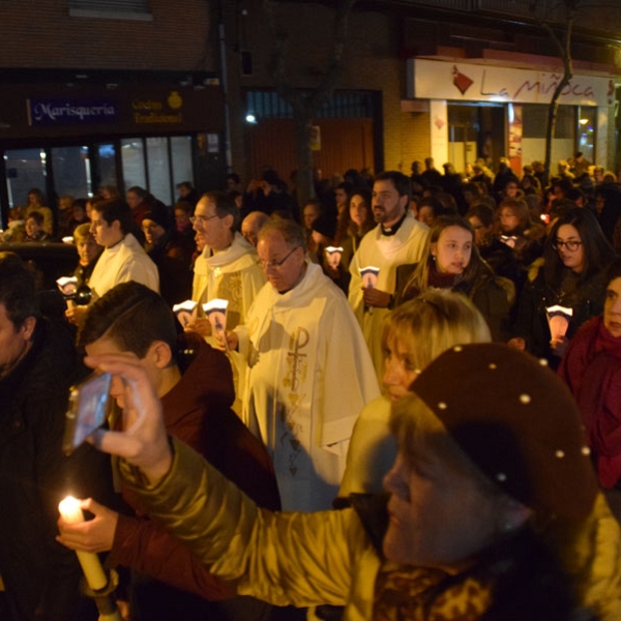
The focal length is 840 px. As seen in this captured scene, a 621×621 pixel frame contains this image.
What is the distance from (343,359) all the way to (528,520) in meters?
3.04

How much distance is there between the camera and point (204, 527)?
1.99 meters

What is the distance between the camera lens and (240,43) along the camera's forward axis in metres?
19.4

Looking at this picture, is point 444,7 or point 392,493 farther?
point 444,7

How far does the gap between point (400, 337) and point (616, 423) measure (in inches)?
70.5

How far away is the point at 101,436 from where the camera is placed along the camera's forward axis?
1.74 meters

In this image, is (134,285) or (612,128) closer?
(134,285)

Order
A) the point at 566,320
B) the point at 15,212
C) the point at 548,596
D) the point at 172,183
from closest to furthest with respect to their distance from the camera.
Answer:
the point at 548,596 < the point at 566,320 < the point at 15,212 < the point at 172,183

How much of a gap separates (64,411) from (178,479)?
1.04m

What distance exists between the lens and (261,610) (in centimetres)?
284

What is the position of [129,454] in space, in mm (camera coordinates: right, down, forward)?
(-382, 305, 1771)

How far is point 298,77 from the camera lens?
2123cm

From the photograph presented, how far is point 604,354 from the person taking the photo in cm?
412

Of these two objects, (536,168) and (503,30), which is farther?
(503,30)

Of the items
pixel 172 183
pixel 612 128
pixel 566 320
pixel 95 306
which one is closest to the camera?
pixel 95 306

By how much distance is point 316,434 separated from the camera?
4523 millimetres

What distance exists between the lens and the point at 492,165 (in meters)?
29.6

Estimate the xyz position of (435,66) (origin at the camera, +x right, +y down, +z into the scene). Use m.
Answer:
(3.76, -7.34, 25.23)

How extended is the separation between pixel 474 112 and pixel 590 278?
24617mm

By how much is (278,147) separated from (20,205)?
697 centimetres

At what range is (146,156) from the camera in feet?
61.3

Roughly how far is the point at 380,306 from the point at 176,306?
1.57 m

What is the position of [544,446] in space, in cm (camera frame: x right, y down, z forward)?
(42, 24, 150)
